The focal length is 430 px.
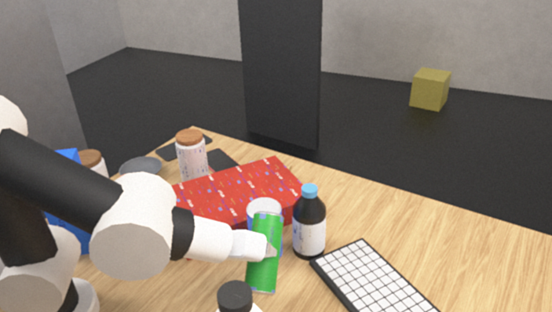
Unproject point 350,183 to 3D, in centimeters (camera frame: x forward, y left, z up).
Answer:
(108.0, -18.4, -6.7)

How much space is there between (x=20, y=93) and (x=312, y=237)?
160.9 centimetres

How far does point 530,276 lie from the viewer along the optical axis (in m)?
0.821

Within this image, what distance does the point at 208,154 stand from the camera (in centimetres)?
119.9

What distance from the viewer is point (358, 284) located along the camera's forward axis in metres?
0.792

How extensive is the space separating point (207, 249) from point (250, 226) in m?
0.194

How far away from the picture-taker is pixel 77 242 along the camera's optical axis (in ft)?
2.417

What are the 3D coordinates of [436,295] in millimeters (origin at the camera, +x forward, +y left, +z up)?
(789, -287, -249)

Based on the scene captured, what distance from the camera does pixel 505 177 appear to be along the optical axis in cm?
265.3

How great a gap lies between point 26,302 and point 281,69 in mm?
2320

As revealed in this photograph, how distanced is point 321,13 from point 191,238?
7.064 ft

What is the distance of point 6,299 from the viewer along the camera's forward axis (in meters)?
0.647

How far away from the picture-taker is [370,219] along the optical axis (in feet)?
3.167

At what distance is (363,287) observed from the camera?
787 mm

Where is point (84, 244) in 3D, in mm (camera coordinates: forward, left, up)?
(879, 394, -183)

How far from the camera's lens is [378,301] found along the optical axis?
29.89 inches
